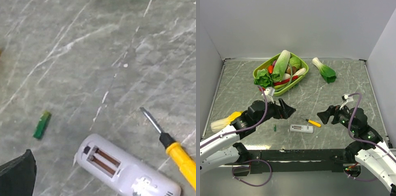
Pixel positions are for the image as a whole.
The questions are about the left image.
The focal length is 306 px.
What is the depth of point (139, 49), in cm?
41.5
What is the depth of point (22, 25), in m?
0.56
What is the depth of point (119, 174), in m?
0.35
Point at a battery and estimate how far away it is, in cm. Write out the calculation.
Position in the image: (41, 125)
Edges: (36, 138), (48, 112)
Apparent span = √((48 − 36)² + (138 − 112)²) = 29 px
True span ≈ 4.2 cm
Distance from the camera = focal length × true span ÷ apparent span = 306 × 4.2 ÷ 29 = 44.3 cm
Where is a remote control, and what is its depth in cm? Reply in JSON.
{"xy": [127, 187], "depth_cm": 33.7}
